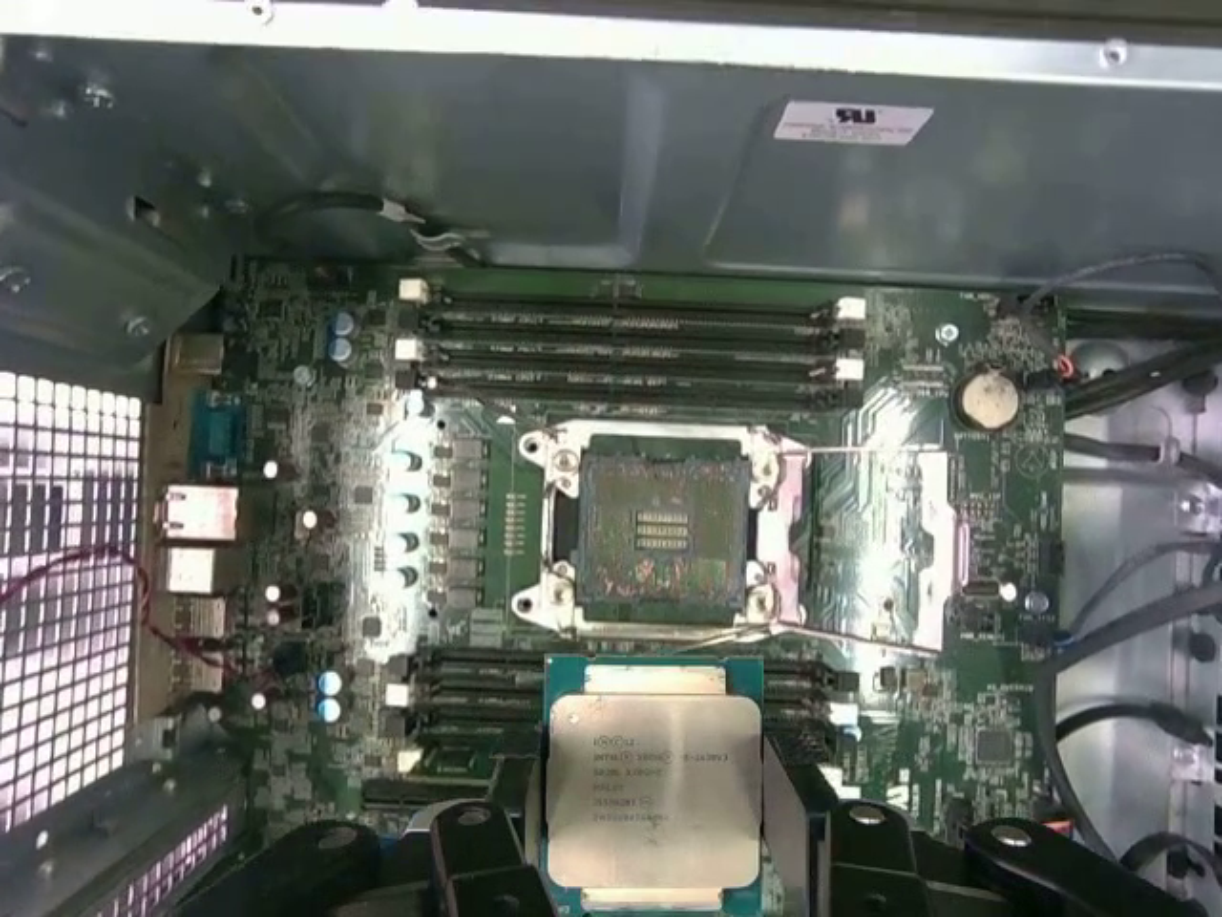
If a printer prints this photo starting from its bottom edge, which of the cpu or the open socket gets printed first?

the cpu

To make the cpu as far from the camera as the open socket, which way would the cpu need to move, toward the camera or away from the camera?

away from the camera

